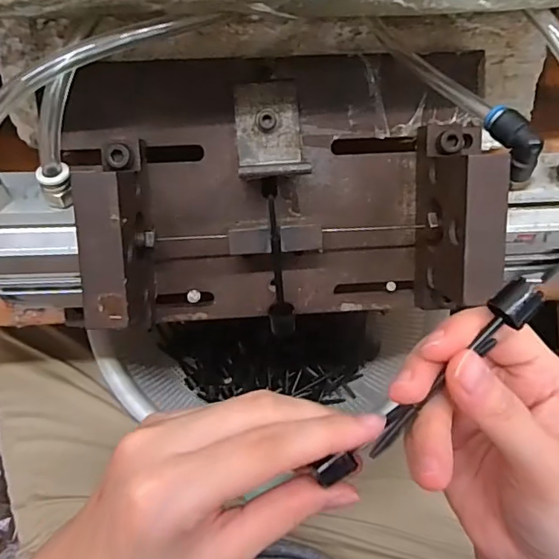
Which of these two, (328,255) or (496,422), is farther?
(328,255)

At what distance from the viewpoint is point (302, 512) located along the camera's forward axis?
0.195 metres

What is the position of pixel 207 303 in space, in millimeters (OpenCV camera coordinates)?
(-44, 14, 305)

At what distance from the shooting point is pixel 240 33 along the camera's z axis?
0.938ft

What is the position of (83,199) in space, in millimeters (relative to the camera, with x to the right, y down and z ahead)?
(-85, -35, 219)

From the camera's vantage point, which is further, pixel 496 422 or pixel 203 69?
pixel 203 69

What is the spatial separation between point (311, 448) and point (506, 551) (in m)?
0.112

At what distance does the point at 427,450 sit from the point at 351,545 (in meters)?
0.300

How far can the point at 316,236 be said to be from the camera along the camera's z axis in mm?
269

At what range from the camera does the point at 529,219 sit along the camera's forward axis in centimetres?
24.2

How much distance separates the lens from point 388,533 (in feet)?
1.431

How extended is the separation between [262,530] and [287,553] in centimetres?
24.6

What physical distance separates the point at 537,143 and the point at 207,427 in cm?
18.6

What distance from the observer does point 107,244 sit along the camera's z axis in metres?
0.224

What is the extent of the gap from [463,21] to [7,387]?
0.477 metres

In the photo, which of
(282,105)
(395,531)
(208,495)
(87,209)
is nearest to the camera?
(208,495)

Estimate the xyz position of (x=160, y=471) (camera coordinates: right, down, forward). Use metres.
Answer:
(-0.040, 0.064, 0.170)

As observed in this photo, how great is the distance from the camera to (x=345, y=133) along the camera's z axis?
0.942 ft

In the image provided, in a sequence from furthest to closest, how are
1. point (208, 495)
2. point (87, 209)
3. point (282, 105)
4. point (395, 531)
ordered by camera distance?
1. point (395, 531)
2. point (282, 105)
3. point (87, 209)
4. point (208, 495)

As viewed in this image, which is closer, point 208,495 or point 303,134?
point 208,495

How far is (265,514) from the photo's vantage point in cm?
19.3

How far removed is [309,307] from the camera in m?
0.309

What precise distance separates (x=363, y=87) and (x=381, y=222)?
77 millimetres
